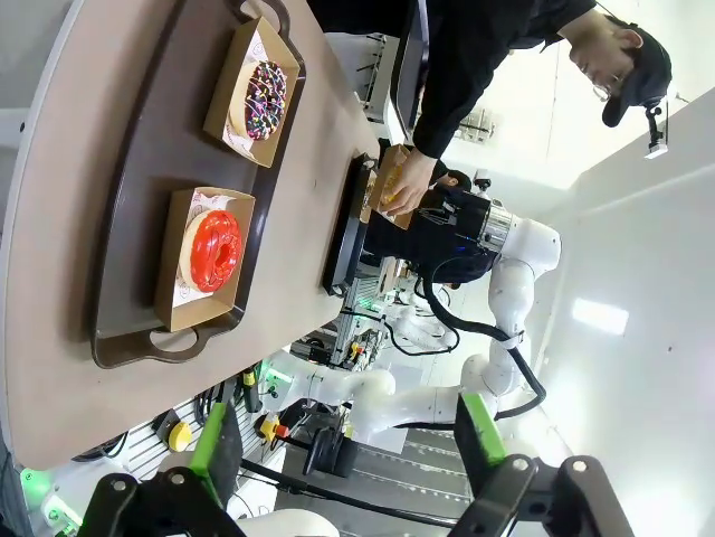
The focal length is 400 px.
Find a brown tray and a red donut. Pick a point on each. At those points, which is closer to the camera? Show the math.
Brown tray: at (168, 156), depth ≈ 34.4 cm
Red donut: at (212, 245), depth ≈ 40.5 cm
Compare the depths: 34.4 < 40.5
Closer to the camera: brown tray
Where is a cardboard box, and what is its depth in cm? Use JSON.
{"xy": [257, 38], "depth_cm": 37.7}
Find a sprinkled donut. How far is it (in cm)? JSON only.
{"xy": [257, 109], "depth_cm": 40.7}
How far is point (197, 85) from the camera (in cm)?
35.0
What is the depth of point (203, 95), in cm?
36.7
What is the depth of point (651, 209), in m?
2.46
